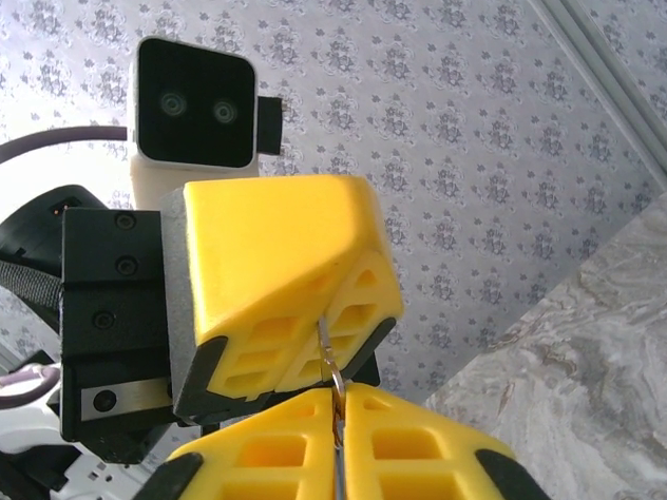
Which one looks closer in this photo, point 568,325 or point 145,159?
point 145,159

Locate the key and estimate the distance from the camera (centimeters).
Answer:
(330, 361), 9.4 centimeters

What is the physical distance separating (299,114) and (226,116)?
1.696 feet

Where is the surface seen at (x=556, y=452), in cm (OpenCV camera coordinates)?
(23.3, 21.1, 42.5)

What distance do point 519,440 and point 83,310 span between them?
0.495 metres

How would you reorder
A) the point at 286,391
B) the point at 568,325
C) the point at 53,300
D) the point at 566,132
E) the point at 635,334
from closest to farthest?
the point at 286,391 < the point at 53,300 < the point at 635,334 < the point at 568,325 < the point at 566,132

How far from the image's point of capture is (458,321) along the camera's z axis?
0.710 m

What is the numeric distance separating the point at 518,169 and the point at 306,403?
2.262 ft

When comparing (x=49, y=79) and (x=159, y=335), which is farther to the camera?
(x=49, y=79)

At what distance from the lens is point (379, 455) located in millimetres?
71

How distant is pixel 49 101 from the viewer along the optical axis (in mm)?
614

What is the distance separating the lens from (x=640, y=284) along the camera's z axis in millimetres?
519

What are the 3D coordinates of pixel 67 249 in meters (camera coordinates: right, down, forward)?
(-0.077, 0.000, 0.119)

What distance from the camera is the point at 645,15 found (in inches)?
21.51

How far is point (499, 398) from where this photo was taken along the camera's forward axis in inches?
21.36

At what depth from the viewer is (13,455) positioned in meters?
0.362

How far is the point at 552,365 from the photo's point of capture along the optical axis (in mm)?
520

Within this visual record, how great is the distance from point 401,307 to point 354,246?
0.108 feet
